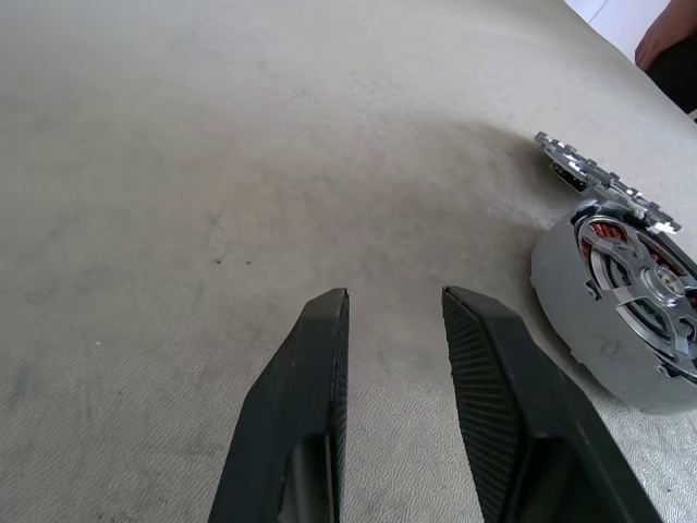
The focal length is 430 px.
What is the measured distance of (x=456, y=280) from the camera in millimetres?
166

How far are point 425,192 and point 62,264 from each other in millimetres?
138

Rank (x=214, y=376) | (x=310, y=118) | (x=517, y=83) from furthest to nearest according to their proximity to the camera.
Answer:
(x=517, y=83)
(x=310, y=118)
(x=214, y=376)

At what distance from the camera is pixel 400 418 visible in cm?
12.2

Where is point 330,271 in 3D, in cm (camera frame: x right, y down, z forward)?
(-0.5, 0.3, 14.4)

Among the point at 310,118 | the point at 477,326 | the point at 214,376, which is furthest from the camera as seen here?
the point at 310,118

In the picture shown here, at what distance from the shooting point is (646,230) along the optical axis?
0.19m

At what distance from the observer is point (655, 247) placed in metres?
0.19

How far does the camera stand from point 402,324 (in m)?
0.14

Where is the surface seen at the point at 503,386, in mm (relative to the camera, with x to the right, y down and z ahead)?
(24, 19, 66)

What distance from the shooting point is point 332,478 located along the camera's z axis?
6.5cm

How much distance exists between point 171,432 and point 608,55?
0.63m

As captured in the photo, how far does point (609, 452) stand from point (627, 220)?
17.2 cm

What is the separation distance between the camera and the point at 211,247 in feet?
0.43

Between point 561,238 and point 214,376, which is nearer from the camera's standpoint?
point 214,376

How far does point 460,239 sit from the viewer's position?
0.18 meters

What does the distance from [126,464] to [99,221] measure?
6.6 cm

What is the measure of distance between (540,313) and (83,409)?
16.5cm

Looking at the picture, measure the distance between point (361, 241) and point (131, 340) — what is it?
3.28 inches

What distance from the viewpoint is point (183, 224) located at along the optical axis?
0.13 meters

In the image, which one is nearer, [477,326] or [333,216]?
[477,326]

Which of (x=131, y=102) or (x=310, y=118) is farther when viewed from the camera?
(x=310, y=118)

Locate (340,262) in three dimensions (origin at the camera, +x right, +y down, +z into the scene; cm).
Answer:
(-0.2, 0.0, 14.8)
